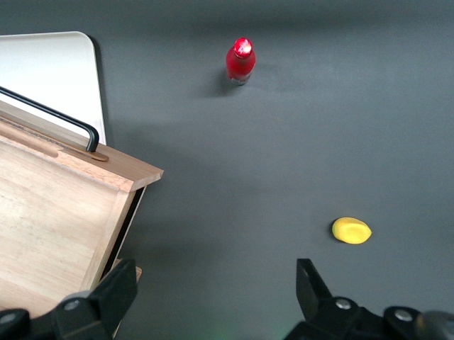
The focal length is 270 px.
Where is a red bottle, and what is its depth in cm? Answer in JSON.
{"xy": [240, 59], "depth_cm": 44.2}
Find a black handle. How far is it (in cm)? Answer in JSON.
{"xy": [93, 141], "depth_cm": 34.7}
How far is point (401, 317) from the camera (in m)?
0.087
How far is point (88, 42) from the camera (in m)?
0.573
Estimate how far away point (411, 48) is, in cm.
59.1
